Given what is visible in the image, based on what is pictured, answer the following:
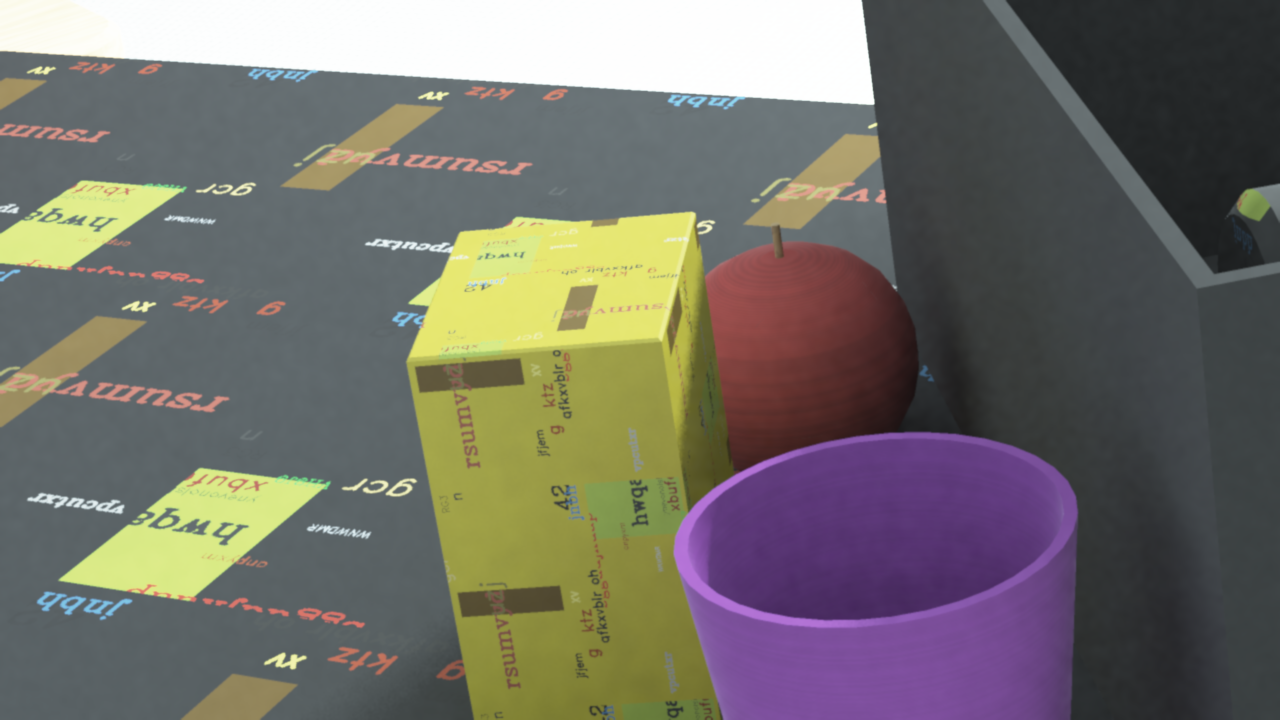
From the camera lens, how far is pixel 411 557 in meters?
1.022

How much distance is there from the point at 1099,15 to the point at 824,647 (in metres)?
0.404

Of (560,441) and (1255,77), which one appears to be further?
(1255,77)

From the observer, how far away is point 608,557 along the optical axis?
2.837 ft

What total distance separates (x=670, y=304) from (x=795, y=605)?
0.290ft

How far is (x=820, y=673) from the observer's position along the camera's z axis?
736 mm

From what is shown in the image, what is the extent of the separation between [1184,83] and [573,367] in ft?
1.076

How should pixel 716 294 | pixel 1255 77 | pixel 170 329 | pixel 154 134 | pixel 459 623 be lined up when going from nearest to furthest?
pixel 459 623 → pixel 716 294 → pixel 1255 77 → pixel 170 329 → pixel 154 134

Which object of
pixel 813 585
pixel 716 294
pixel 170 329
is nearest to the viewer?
pixel 813 585

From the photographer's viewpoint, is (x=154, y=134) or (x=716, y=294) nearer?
(x=716, y=294)

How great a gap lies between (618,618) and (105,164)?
1.771 ft

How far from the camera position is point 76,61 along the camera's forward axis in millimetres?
1470

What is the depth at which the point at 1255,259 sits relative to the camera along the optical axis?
0.957 meters

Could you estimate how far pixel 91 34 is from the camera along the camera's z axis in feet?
7.843

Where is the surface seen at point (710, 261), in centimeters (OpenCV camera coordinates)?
(2.4, -3.3, 118.5)

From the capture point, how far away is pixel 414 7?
3788 mm

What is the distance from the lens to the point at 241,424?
112.1 cm

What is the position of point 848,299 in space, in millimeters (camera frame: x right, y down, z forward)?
(59, -17, 998)

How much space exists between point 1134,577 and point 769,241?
385 mm

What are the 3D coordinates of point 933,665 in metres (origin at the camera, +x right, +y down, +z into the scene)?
(0.061, 0.064, 0.733)

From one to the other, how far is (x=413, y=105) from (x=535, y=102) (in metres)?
0.050

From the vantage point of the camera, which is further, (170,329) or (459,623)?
(170,329)

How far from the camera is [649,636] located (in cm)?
87.3
